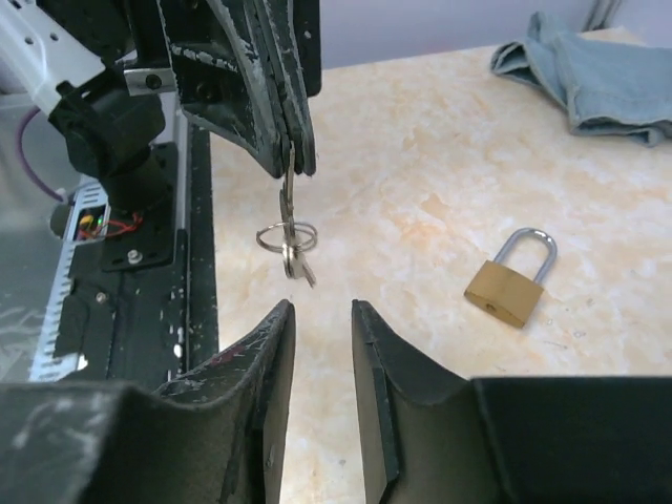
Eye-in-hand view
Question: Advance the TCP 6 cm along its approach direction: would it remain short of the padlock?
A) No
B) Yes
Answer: B

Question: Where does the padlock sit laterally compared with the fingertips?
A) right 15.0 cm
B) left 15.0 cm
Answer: A

